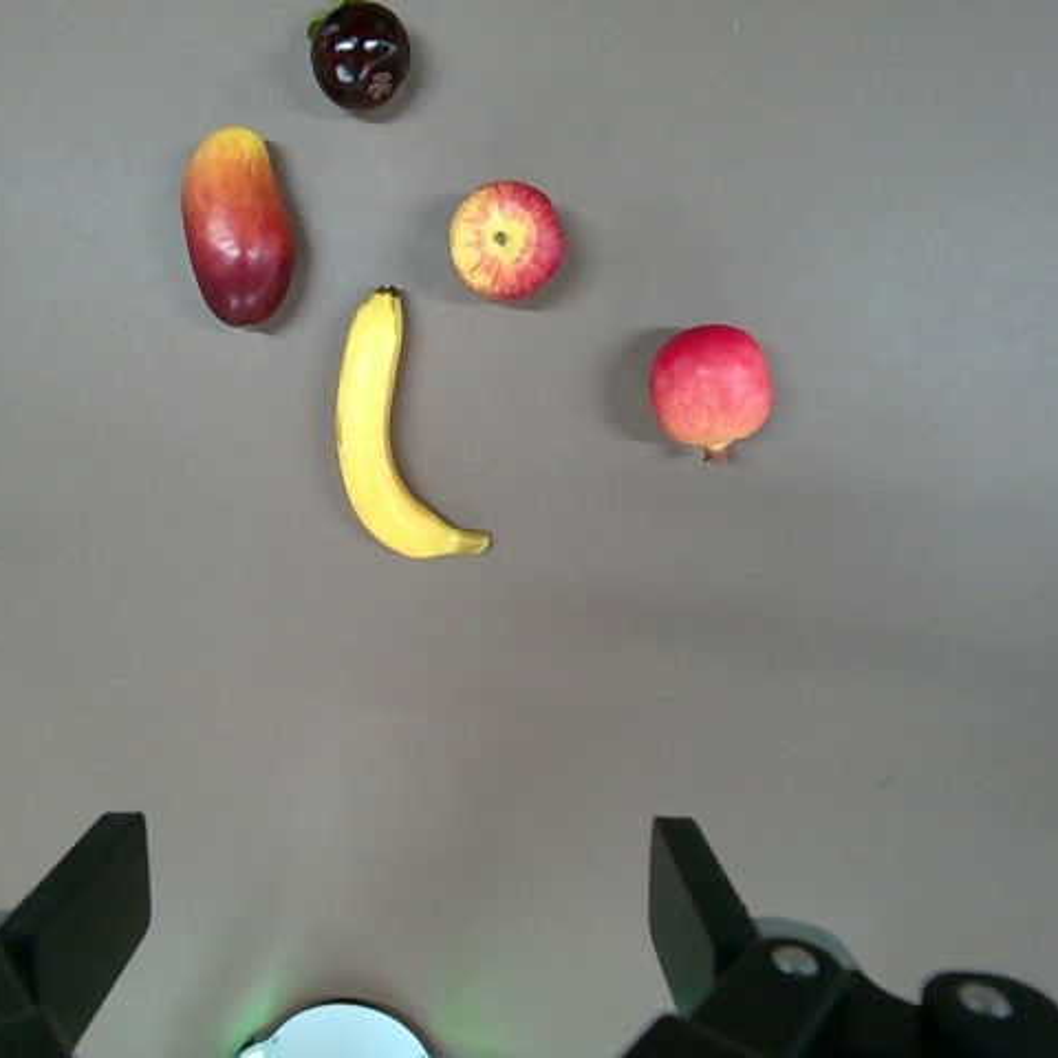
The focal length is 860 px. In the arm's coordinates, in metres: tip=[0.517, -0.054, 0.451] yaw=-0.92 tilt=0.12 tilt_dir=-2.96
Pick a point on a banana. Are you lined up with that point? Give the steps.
Banana: at (393, 516)
Where the gripper would land: (471, 503)
Offset right in the picture ≈ -0.052 m
Offset up in the picture ≈ -0.004 m
Picture right, in the arm's axes = (cos(yaw), sin(yaw)) = (cos(-0.92), sin(-0.92)) = (0.606, -0.796)
Picture up, in the arm's axes = (-sin(yaw), cos(yaw)) = (0.796, 0.606)
Move = offset right × picture right + offset up × picture up = -0.052 × (0.606, -0.796) + (-0.004) × (0.796, 0.606) = (-0.035, 0.039) m
Goal = tip + move = (0.517, -0.054) + (-0.035, 0.039) = (0.482, -0.015) m
Length of the move = √((-0.035)² + 0.039²) = 0.052 m
Lined up (within 0.02 m)? 0.052 ≥ 0.02, so no
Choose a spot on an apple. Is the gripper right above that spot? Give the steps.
Apple: at (505, 230)
Where the gripper would land: (471, 503)
Offset right in the picture ≈ 0.025 m
Offset up in the picture ≈ 0.175 m
Picture right, in the arm's axes = (cos(yaw), sin(yaw)) = (cos(-0.92), sin(-0.92)) = (0.606, -0.796)
Picture up, in the arm's axes = (-sin(yaw), cos(yaw)) = (0.796, 0.606)
Move = offset right × picture right + offset up × picture up = 0.025 × (0.606, -0.796) + 0.175 × (0.796, 0.606) = (0.154, 0.086) m
Goal = tip + move = (0.517, -0.054) + (0.154, 0.086) = (0.671, 0.032) m
Length of the move = √(0.154² + 0.086²) = 0.176 m
Lined up (within 0.02 m)? 0.176 ≥ 0.02, so no
